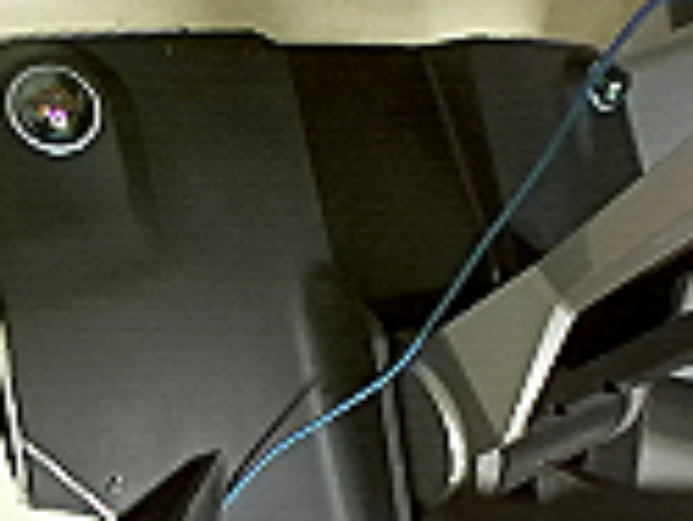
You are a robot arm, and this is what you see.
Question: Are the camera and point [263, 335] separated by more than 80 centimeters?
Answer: no

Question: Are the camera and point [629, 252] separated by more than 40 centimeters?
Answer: no

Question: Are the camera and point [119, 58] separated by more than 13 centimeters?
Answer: yes

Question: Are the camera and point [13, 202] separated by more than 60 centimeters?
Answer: no

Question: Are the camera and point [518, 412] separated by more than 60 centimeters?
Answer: no

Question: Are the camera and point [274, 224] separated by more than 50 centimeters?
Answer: no

